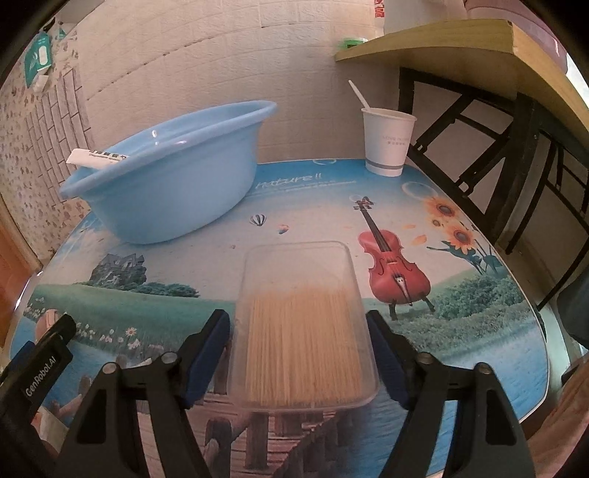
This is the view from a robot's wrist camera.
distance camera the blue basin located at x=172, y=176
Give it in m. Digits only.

0.136

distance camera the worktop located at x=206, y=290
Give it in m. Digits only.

0.150

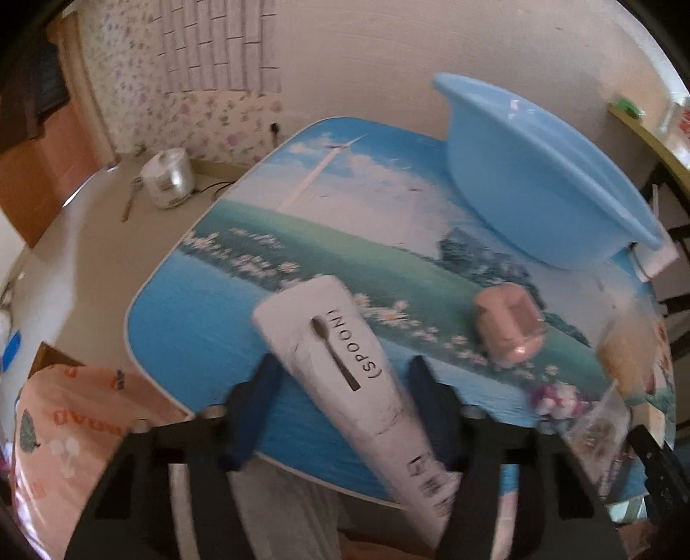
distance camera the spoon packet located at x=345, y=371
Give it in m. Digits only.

0.112

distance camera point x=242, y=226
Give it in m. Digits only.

0.178

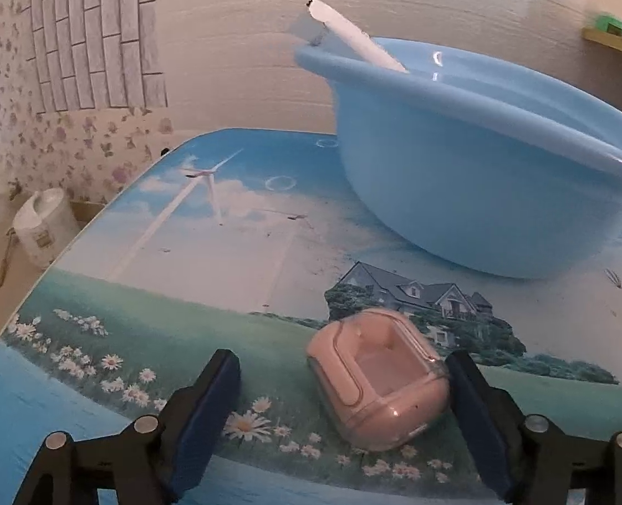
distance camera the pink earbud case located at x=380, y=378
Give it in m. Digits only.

0.098

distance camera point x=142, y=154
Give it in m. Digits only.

0.880

